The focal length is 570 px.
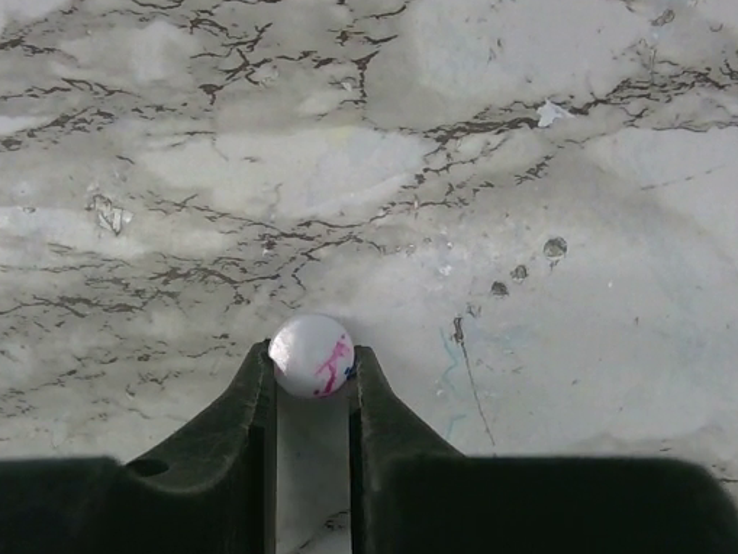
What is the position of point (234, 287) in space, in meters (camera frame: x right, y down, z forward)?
(-0.036, 0.003, 0.152)

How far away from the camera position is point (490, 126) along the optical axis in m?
0.160

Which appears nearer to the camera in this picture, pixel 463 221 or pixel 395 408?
pixel 395 408

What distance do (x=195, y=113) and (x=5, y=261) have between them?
64 millimetres

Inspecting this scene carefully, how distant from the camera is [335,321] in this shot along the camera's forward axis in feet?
0.474

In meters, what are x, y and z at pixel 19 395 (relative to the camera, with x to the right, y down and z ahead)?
(-0.093, 0.031, 0.145)

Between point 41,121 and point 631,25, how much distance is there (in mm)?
166

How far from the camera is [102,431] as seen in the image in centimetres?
14.7

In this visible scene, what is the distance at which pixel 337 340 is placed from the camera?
140mm

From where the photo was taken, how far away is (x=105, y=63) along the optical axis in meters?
0.150

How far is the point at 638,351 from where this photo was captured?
0.533 feet

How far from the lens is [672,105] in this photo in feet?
0.543

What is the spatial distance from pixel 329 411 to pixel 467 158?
0.259 feet

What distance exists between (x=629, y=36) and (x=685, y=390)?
102 millimetres

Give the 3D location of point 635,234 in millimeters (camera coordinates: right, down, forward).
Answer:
(75, -12, 163)

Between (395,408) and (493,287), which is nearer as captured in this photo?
(395,408)

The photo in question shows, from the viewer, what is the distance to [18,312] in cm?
14.6

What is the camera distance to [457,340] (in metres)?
0.158

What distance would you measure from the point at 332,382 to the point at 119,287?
6.3 centimetres

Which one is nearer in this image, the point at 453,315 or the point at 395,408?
the point at 395,408

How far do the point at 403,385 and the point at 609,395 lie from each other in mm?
59
